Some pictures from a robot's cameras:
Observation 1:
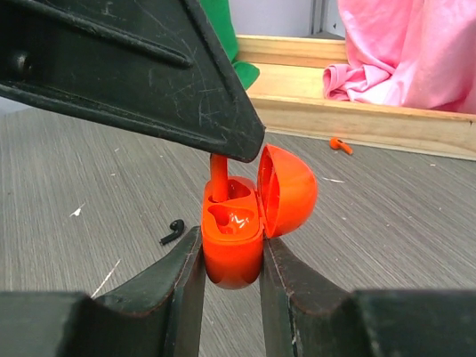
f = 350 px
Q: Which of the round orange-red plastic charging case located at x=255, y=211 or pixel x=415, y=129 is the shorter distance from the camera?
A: The round orange-red plastic charging case located at x=255, y=211
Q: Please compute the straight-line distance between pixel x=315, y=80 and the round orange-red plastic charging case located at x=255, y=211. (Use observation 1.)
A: Roughly 20.7in
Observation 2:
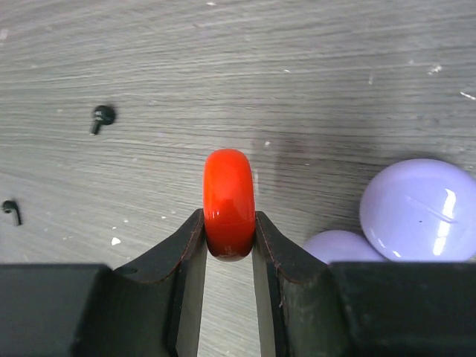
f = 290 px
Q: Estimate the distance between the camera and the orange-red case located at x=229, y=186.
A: Roughly 4.4in
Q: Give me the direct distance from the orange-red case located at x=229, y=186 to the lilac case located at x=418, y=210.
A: Roughly 3.1in
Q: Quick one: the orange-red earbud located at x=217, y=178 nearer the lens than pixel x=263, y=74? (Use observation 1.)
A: Yes
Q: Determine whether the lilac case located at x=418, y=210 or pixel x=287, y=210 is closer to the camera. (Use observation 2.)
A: The lilac case located at x=418, y=210
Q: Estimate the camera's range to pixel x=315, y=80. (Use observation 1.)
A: Roughly 23.5in
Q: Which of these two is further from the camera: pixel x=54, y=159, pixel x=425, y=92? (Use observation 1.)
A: Pixel x=54, y=159
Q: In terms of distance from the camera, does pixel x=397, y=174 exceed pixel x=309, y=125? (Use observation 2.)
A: No
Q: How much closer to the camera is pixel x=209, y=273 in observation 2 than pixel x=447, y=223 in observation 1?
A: 5.1in
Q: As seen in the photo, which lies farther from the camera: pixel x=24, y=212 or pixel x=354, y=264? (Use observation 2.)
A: Pixel x=24, y=212
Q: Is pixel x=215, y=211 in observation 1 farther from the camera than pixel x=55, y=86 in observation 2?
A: No
